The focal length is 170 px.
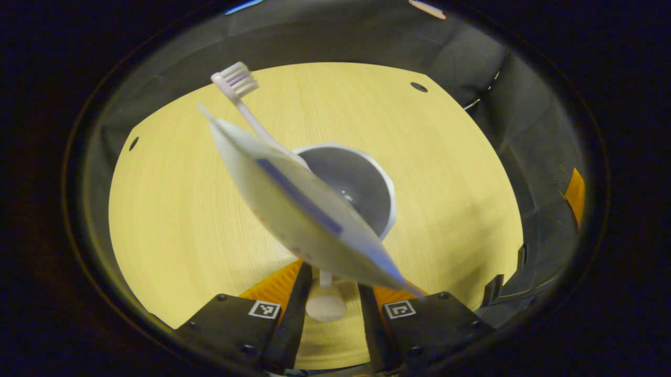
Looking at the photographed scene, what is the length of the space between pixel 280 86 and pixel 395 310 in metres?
0.47

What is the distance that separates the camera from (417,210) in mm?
256

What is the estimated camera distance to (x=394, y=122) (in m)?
0.31

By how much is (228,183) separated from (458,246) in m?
0.43

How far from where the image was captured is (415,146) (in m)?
0.30

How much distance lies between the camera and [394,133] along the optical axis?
0.30 meters

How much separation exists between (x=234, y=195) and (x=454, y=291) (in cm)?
44.6

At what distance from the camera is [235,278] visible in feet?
0.62

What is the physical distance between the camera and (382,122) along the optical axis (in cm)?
30.6

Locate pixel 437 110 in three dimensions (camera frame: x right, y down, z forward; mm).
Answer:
(286, -266, 350)

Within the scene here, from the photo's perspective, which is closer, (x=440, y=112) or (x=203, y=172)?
(x=203, y=172)

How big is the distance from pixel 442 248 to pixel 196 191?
1.458ft

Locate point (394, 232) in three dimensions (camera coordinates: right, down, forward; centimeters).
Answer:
(9.2, 6.8, 24.1)

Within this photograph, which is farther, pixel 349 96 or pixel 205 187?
pixel 349 96

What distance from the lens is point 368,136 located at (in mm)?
290

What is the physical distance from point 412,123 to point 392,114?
5.2cm

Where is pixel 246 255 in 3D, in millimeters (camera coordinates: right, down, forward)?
(-128, 102, 204)

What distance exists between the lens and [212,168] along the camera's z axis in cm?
23.4

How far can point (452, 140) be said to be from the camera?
1.044 feet

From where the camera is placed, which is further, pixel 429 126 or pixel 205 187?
pixel 429 126

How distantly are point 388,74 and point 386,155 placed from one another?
383 millimetres
